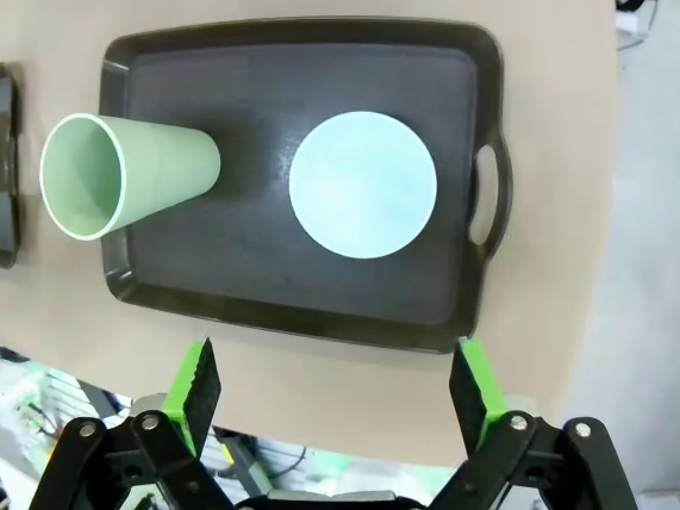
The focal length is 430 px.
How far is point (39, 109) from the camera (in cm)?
44.9
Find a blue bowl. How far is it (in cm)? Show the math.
Position in the image: (363, 184)
Edge pixels: (289, 184), (436, 184)
Size in pixels = 436 - 289 = 147 px
True size ≈ 11.3 cm
Distance = focal length * true size / size in pixels = 430 * 11.3 / 147 = 33.1 cm
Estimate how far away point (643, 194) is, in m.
1.112
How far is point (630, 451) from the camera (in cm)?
126.8
